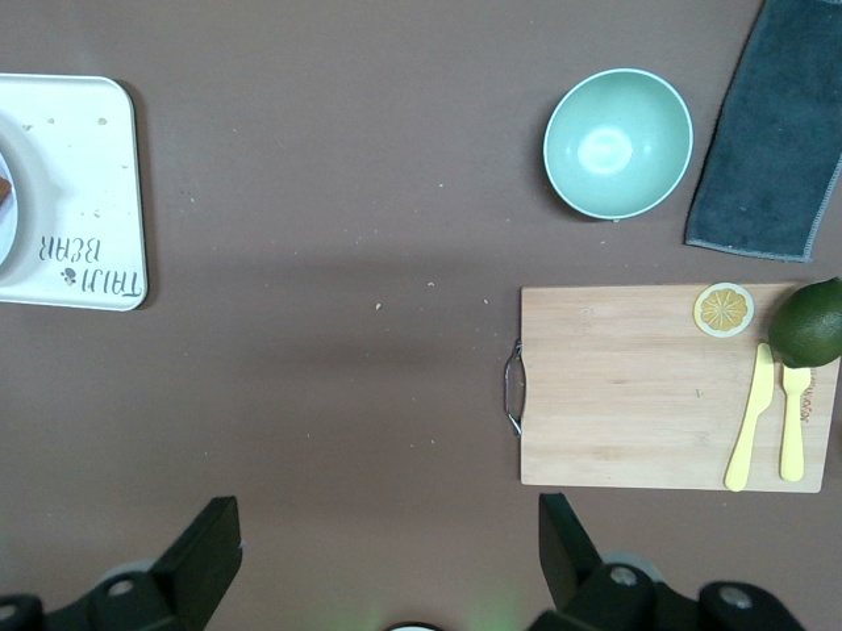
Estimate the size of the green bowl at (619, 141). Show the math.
Actual size ≈ 13.3 cm
Edge pixels: (568, 93), (668, 194)
Apparent size = √((668 - 568)² + (194 - 93)²) = 142 px
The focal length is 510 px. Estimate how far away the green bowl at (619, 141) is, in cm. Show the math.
Distance from the camera = focal length · actual size / apparent size = 510 · 13.3 / 142 = 47.8 cm
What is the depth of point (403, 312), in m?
0.58
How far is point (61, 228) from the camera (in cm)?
61.4
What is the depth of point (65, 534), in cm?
72.3
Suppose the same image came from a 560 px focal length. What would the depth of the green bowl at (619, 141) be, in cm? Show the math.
Distance from the camera = focal length · actual size / apparent size = 560 · 13.3 / 142 = 52.5 cm
